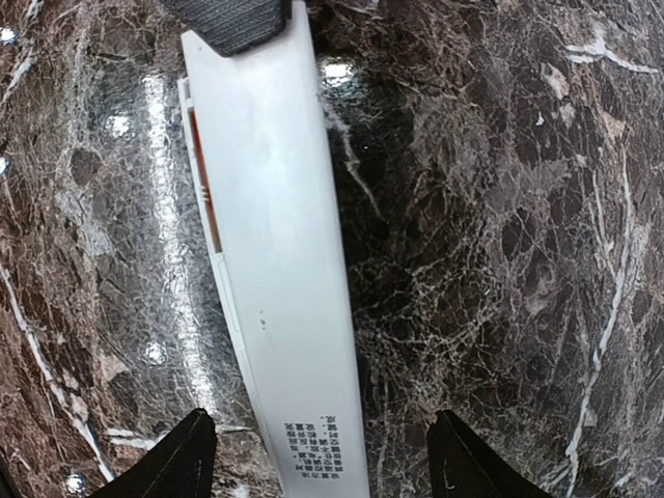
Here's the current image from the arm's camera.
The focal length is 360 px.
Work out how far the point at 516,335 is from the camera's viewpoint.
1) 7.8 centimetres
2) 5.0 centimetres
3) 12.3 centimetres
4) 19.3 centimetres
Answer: 3
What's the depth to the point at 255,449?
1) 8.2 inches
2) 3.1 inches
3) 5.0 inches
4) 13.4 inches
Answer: 3
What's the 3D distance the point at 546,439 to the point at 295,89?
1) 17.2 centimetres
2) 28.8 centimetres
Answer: 1
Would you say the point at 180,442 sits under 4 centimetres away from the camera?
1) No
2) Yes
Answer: 1
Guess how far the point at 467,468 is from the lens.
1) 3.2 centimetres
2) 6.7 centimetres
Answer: 2
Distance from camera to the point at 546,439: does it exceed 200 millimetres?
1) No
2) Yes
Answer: 1
